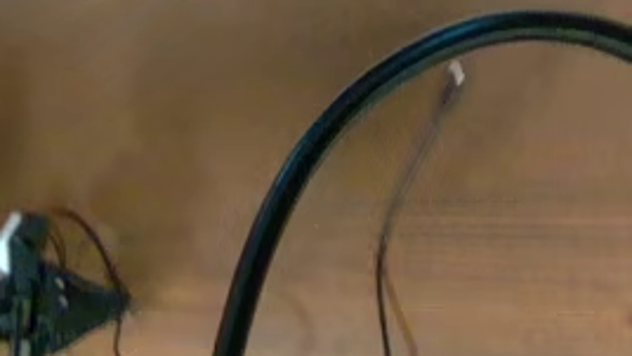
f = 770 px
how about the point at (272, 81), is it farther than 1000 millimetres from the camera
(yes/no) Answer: no
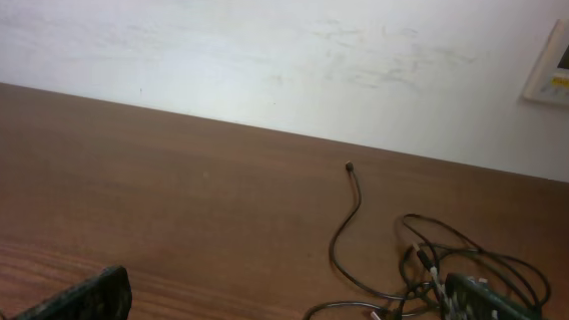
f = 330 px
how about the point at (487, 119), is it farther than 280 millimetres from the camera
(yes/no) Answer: yes
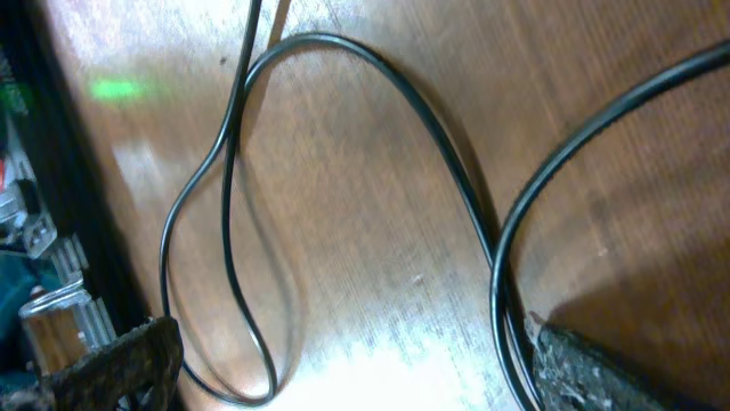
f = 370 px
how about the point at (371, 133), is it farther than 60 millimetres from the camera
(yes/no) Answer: yes
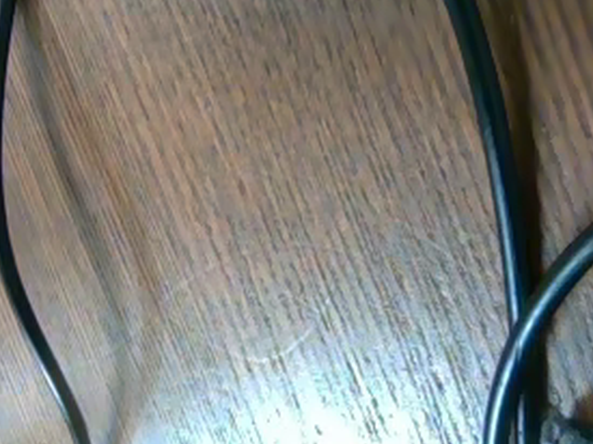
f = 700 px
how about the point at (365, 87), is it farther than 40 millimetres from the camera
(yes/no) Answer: yes
